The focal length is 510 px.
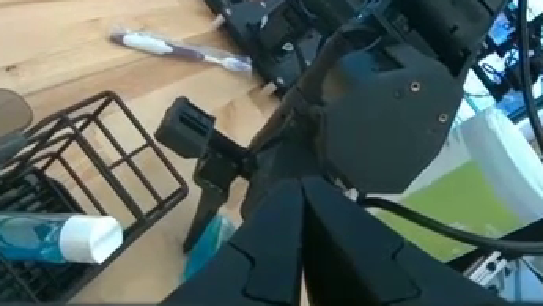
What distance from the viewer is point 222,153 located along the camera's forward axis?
369 millimetres

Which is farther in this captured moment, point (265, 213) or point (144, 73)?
point (144, 73)

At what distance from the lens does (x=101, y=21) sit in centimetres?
47.7

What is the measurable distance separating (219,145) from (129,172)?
86mm

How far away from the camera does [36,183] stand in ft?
1.095

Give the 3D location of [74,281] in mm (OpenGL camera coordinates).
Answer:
(-118, -76, -309)

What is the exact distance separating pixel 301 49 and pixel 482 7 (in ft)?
1.093

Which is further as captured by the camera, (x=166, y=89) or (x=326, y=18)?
(x=326, y=18)

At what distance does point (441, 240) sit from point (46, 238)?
0.351 m

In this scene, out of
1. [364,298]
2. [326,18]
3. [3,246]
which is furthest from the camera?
[326,18]

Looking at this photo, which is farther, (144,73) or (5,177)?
(144,73)

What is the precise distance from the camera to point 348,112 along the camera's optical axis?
0.856 ft

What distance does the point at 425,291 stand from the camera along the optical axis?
63 millimetres

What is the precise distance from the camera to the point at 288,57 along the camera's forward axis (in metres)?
0.654

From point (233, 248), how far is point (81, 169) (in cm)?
33.0

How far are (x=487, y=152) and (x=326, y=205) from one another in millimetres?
389

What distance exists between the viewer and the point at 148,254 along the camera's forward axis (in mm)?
380

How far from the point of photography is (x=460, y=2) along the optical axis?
1.038 ft

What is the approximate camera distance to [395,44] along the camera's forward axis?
0.296m

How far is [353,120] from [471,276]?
41.2cm

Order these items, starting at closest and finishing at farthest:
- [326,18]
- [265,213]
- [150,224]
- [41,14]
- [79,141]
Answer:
1. [265,213]
2. [150,224]
3. [79,141]
4. [41,14]
5. [326,18]

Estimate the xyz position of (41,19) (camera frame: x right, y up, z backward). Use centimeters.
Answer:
(-19.6, 11.3, -42.0)

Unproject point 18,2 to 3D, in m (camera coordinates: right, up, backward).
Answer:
(-0.212, 0.125, -0.409)
